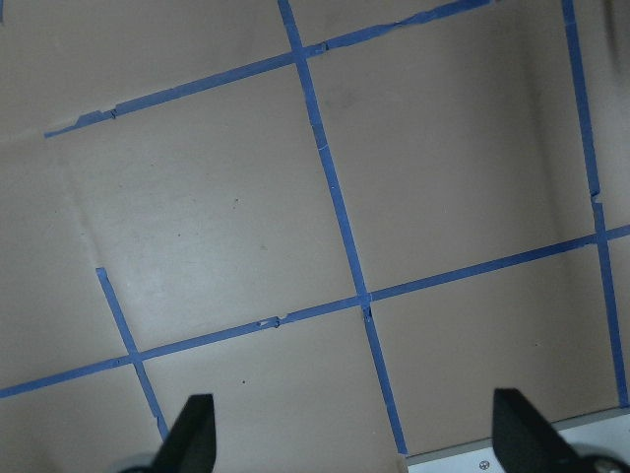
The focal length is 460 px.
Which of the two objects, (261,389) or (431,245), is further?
(261,389)

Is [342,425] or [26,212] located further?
[342,425]

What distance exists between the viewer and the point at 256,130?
427 mm

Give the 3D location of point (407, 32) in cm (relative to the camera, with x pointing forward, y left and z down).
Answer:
(40.6, -8.0, -18.1)

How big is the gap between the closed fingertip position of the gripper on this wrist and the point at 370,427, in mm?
369

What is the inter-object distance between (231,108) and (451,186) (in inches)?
8.61

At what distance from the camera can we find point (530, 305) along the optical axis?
462 millimetres

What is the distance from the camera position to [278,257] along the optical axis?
0.454 metres

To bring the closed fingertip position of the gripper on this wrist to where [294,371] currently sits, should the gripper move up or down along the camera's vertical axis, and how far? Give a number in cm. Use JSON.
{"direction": "down", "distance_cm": 8.4}

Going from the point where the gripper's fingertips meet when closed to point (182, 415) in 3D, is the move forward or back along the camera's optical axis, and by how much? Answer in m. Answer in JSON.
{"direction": "back", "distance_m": 0.031}

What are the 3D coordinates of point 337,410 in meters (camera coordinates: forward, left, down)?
(0.491, -0.022, 0.186)

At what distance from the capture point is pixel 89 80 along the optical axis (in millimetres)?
419

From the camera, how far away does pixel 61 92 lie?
1.384 feet

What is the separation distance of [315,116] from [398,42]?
9.8 centimetres

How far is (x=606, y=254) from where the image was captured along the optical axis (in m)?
0.448

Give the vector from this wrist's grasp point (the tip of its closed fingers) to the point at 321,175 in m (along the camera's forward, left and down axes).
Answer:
(0.275, 0.008, -0.115)

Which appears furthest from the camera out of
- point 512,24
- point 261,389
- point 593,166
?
point 261,389

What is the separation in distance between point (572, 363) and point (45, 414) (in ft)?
1.856

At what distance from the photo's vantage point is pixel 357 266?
1.492 feet

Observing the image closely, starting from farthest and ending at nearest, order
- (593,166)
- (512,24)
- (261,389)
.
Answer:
(261,389) > (593,166) > (512,24)

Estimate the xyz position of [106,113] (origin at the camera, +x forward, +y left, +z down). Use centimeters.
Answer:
(42.6, 19.6, -11.4)

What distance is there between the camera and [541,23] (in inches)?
15.86

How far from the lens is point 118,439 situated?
50.3cm

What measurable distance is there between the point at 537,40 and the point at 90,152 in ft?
1.389

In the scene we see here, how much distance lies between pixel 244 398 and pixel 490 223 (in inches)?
12.26

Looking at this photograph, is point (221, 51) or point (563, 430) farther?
point (563, 430)

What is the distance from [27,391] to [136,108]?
0.328 m
